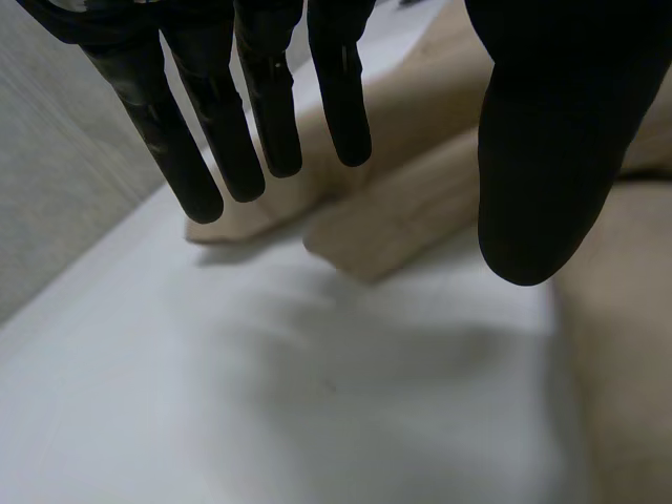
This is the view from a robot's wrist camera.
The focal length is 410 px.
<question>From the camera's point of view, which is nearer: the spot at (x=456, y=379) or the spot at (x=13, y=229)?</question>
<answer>the spot at (x=456, y=379)</answer>
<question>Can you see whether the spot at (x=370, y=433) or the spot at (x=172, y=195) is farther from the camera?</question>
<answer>the spot at (x=172, y=195)</answer>
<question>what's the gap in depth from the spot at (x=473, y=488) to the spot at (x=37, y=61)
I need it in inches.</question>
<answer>14.7 inches</answer>
